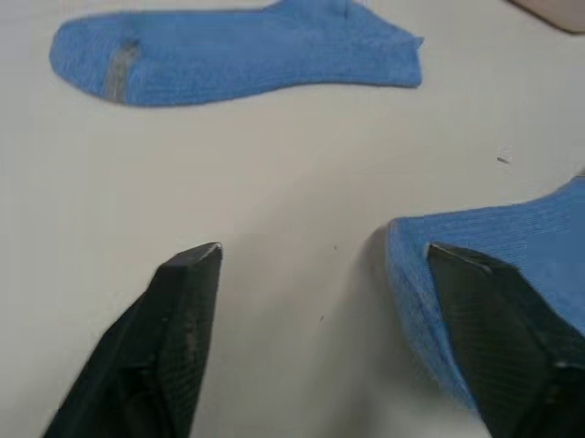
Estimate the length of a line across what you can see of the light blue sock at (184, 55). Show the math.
Actual span ≈ 23.0 cm
Opposite edges: (52, 65), (421, 38)
Span in pixels = √((421 - 52)² + (65 - 38)²) = 370 px
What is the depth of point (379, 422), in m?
0.113
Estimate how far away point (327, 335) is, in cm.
12.5
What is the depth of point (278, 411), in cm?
10.8
